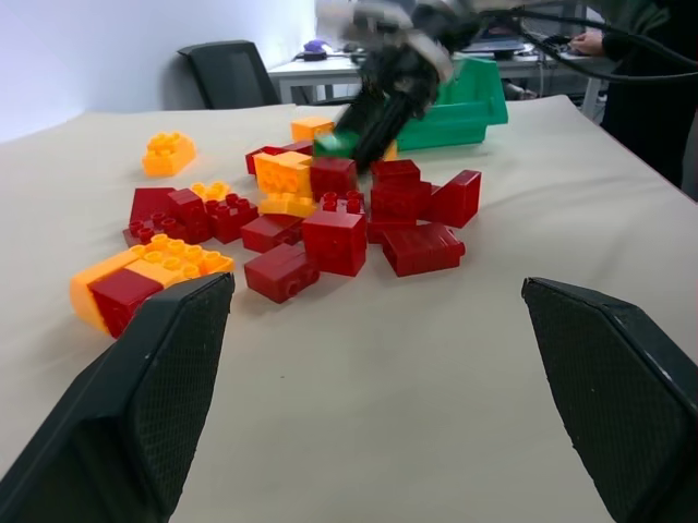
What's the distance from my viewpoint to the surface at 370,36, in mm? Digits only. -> 298
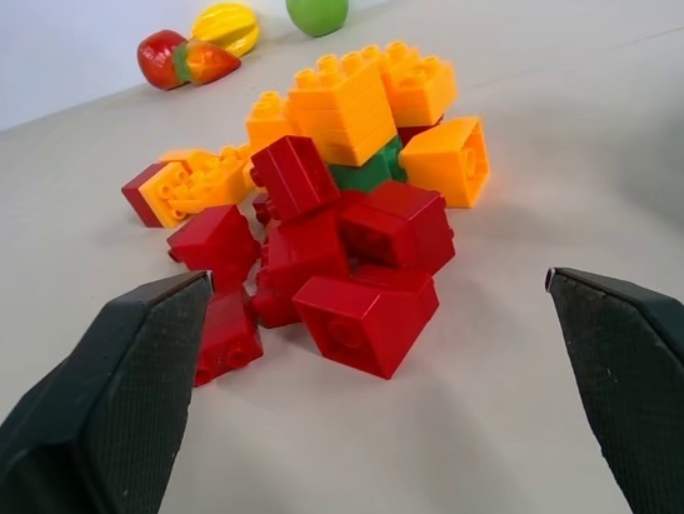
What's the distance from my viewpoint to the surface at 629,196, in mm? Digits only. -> 196
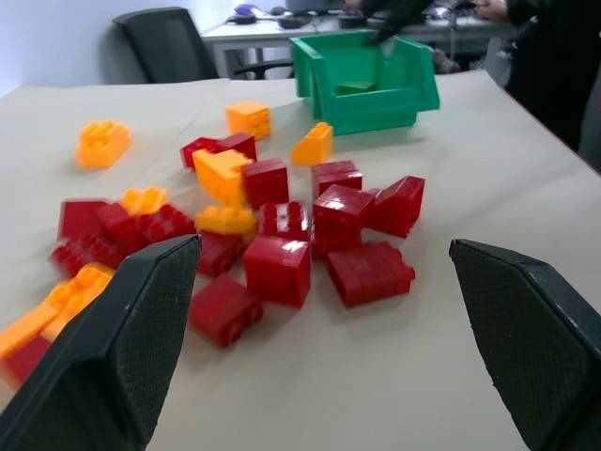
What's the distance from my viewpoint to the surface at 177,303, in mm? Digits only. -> 84
